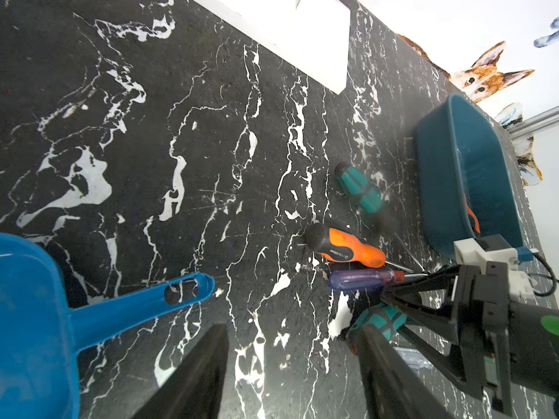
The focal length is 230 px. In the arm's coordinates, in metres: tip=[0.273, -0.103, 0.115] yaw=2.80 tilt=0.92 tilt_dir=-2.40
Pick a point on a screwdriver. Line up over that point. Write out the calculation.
Screwdriver: pixel (338, 246)
Where the gripper would land: (224, 313)
Error right in the image ~ 0.093 m
Error up in the image ~ 0.051 m
Image right, in the arm's axes = (cos(yaw), sin(yaw)) = (cos(2.80), sin(2.80)) = (-0.942, 0.335)
Image up, in the arm's axes = (-sin(yaw), cos(yaw)) = (-0.335, -0.942)
Move = error right * image right + error up * image up = 0.093 * (-0.942, 0.335) + 0.051 * (-0.335, -0.942) = (-0.105, -0.017) m
New position = tip + move = (0.273, -0.103) + (-0.105, -0.017) = (0.168, -0.120) m
Distance to move = sqrt((-0.105)**2 + (-0.017)**2) = 0.106 m
Lined up before the move (within 0.02 m)? 0.106 >= 0.02, so no
